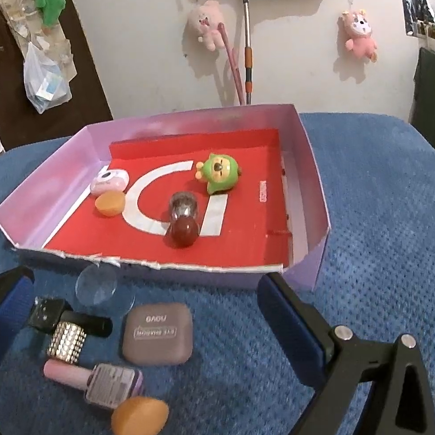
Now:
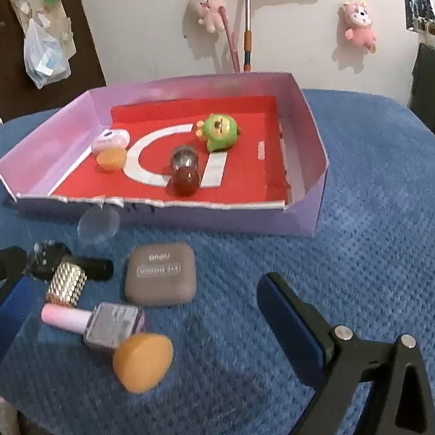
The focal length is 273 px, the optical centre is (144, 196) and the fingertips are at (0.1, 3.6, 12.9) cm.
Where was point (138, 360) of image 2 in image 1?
[133, 423]
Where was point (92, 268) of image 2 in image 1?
[92, 325]
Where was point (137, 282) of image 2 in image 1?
[134, 344]
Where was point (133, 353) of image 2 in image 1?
[129, 417]
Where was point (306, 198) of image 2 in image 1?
[306, 259]
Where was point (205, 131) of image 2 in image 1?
[205, 173]
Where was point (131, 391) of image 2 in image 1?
out of view
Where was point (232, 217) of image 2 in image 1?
[230, 279]
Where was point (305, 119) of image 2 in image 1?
[307, 159]
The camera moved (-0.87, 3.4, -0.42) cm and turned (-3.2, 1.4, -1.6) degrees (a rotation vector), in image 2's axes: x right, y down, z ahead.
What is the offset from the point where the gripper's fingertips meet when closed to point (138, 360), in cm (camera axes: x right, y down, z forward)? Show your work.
Match in image 1: (133, 423)
Lens distortion: too large to triangulate
Estimated depth: about 12.3 cm
Right of the camera: about -0.3 cm
Down from the camera: about 8.5 cm
Offset = (right, down, depth) - fingertips = (-0.3, 8.5, 12.3) - (0.1, 3.6, 12.9) = (-0.4, 4.9, -0.6) cm
Would the fingertips close on that exact spot? no
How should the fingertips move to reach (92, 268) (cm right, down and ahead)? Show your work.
Match in image 1: (92, 325)
Lens distortion: too large to triangulate
Estimated depth: about 20.1 cm
Right of the camera: about -3.9 cm
Down from the camera: about 5.5 cm
Offset = (right, down, depth) - fingertips = (-3.9, 5.5, 20.1) - (0.1, 3.6, 12.9) = (-4.0, 1.9, 7.2) cm
Would the fingertips close on that exact spot? no
